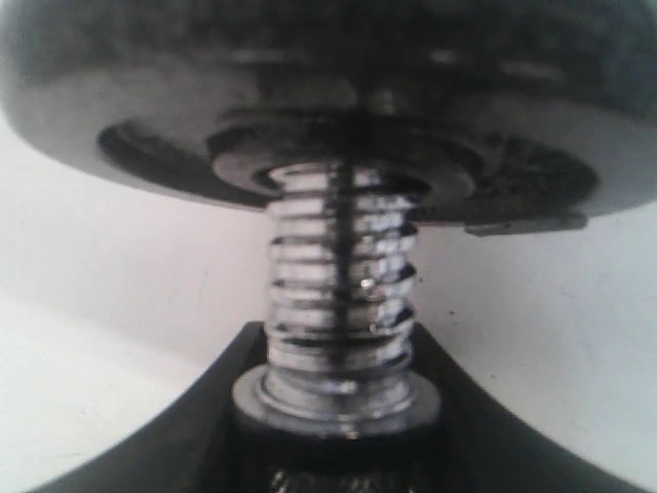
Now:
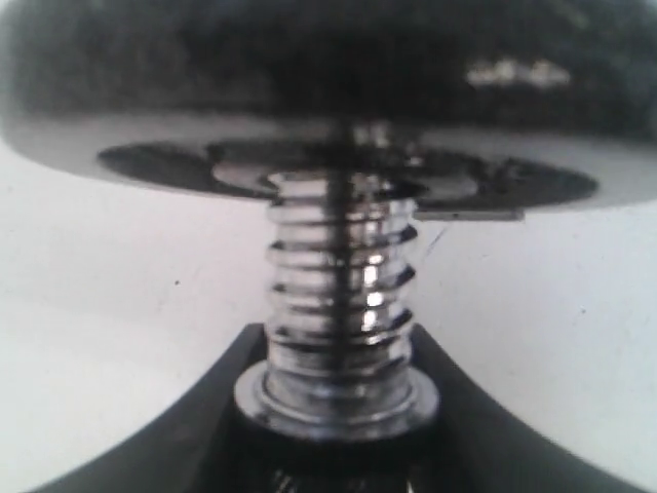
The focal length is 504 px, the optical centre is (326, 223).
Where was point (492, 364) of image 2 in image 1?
[635, 322]
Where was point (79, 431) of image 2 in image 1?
[121, 306]
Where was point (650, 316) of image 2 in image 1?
out of view
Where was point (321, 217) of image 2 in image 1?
moved
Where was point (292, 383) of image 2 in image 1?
moved
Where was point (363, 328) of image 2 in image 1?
moved
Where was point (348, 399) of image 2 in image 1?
moved
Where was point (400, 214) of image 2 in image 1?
moved
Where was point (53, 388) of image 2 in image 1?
[96, 251]
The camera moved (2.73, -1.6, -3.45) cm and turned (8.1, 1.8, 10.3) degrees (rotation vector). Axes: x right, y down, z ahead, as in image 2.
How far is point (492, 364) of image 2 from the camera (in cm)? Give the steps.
Match in image 1: (635, 322)
Lens distortion: small
Without the rotation = (635, 322) rotated by (-8.1, -1.8, -10.3) degrees = (642, 338)
Shift in x = 642 - 492 = 150 px
Pixels from centre = 642 - 326 = 316 px
Depth = (focal length × move right - pixels from centre × move ahead) / shift = (504 × 2.73 - 316 × (-3.45)) / 150 = (1375.92 - (-1090.2)) / 150 = 2466.12 / 150 = 16.4 cm
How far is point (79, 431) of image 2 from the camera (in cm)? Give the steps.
Match in image 1: (121, 306)
Lens distortion: small
Without the rotation = (121, 306) rotated by (-8.1, -1.8, -10.3) degrees = (120, 422)
Shift in x = 120 - 79 = 41 px
Pixels from centre = 120 - 326 = -206 px
Depth = (focal length × move right - pixels from centre × move ahead) / shift = (504 × 2.73 - (-206) × (-3.45)) / 41 = (1375.92 - 710.7) / 41 = 665.22 / 41 = 16.2 cm
